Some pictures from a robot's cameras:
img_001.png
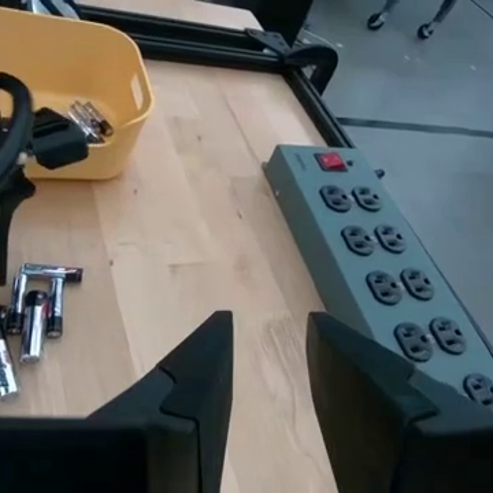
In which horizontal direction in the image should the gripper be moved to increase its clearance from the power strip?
left
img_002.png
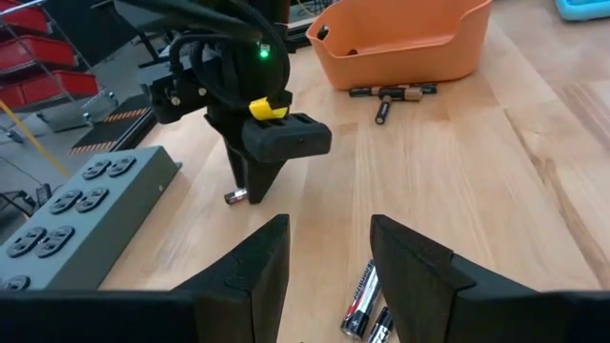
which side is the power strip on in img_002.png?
left
